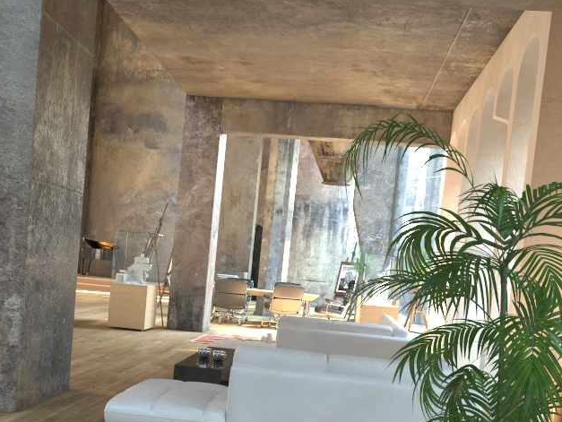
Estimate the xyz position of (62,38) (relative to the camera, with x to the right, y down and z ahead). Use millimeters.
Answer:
(-1586, -1233, 5853)

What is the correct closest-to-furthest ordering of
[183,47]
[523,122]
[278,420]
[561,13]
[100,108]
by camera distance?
1. [278,420]
2. [561,13]
3. [523,122]
4. [183,47]
5. [100,108]

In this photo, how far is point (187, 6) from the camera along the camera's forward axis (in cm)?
876

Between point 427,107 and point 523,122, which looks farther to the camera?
point 427,107

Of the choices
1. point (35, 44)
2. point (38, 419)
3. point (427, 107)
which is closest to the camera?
point (38, 419)

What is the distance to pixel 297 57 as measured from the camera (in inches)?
411

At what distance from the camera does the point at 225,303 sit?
595 inches

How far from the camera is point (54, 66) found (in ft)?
18.8

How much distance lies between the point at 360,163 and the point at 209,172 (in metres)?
7.02

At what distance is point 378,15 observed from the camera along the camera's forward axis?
860 cm

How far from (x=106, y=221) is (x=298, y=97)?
1599 cm

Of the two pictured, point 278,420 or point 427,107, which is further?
point 427,107

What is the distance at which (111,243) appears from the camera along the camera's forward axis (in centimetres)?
2703

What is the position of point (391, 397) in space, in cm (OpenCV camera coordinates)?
(59, 99, 415)

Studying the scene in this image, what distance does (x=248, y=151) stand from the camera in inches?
793

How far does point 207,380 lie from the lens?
230 inches

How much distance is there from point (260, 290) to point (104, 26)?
16299mm

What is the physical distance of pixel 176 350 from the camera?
994 cm

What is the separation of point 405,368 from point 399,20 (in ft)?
17.3

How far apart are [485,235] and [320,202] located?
1657 centimetres

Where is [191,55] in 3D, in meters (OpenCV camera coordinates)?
(-1.19, -2.02, 10.71)

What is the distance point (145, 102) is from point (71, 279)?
21.4m

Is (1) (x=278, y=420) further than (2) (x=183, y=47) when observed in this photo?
No
